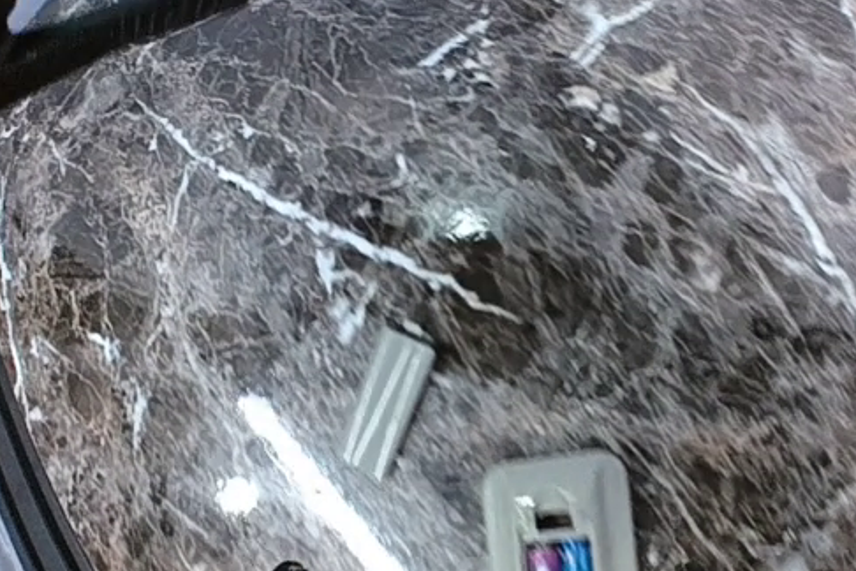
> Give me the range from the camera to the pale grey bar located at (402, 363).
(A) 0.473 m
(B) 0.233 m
B
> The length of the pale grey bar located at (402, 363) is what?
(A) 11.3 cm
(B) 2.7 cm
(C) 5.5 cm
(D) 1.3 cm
C
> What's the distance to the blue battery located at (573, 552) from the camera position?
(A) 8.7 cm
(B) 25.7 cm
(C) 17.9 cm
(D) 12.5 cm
C
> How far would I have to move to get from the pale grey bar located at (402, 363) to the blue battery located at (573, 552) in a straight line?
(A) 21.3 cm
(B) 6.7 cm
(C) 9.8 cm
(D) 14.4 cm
C
